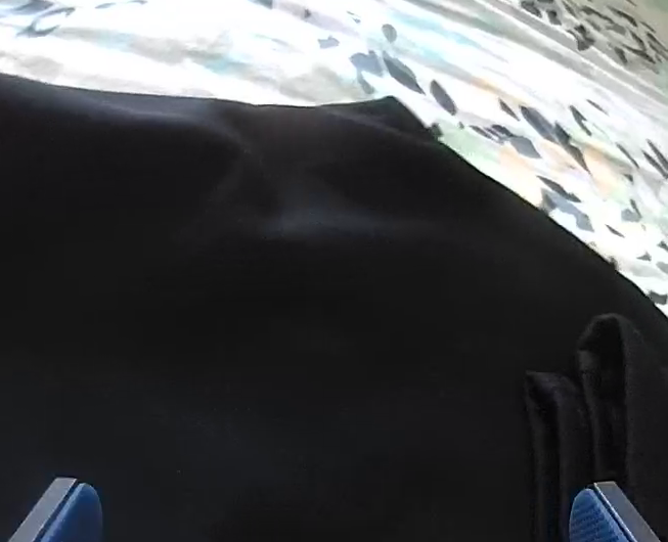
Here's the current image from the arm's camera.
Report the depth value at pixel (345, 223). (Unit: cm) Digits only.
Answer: 22.6
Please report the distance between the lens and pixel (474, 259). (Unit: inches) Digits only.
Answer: 9.6
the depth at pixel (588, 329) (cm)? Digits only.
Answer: 24.3
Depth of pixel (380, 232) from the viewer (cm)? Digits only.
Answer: 23.0
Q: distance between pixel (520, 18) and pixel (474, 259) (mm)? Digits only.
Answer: 385
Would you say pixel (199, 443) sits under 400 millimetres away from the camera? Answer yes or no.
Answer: Yes
